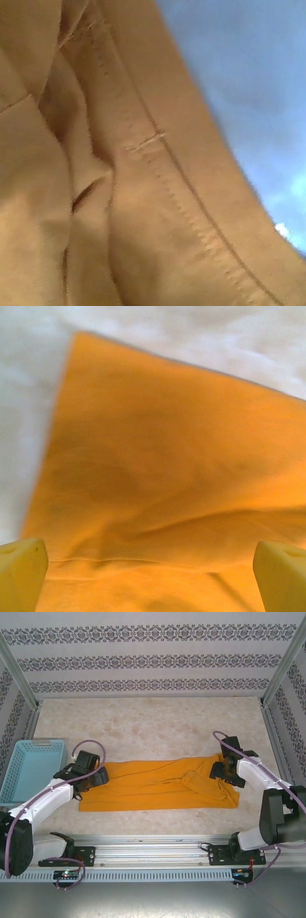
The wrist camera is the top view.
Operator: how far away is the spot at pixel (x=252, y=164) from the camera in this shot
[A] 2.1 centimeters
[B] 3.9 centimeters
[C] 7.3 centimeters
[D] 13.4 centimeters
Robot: D
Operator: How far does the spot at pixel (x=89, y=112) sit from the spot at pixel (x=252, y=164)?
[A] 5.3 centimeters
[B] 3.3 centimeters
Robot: A
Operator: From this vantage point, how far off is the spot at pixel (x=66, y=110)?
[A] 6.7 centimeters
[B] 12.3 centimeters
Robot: B
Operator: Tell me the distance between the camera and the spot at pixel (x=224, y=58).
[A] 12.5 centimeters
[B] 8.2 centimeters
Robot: A
